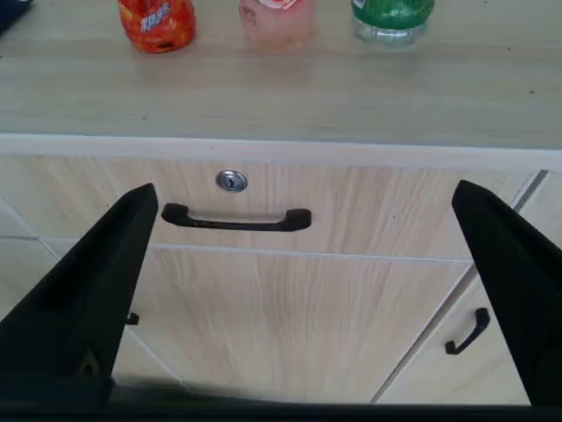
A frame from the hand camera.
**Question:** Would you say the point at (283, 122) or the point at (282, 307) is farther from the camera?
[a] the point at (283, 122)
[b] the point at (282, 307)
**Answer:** [b]

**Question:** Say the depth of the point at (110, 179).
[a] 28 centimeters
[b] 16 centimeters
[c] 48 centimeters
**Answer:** [a]

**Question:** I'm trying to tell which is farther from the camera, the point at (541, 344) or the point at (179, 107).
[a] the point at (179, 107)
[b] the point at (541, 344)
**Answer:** [a]

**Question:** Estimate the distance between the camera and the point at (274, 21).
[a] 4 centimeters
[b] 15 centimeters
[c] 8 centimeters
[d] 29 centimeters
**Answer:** [d]

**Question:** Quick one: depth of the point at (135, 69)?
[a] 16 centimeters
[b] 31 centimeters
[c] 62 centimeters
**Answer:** [b]

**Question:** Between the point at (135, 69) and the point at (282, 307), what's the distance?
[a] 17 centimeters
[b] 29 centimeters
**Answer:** [b]

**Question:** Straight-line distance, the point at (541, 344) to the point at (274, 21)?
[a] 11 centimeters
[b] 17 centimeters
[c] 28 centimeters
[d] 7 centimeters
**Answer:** [c]

